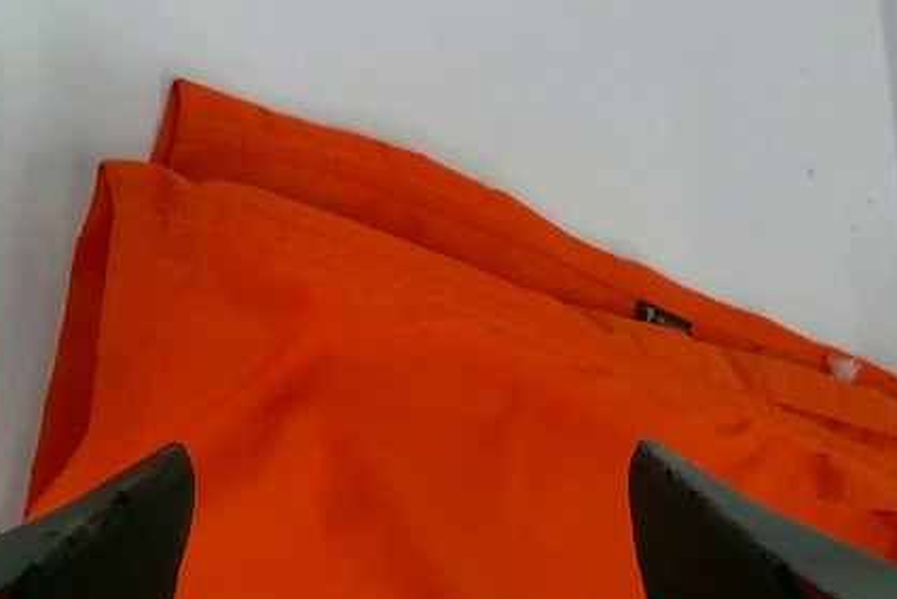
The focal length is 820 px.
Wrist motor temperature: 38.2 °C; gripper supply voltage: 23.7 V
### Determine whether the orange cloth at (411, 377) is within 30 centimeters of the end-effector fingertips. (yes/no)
Yes.

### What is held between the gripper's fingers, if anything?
Nothing that can be seen

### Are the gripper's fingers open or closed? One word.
Open

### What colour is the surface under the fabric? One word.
White

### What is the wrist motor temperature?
38.2 °C

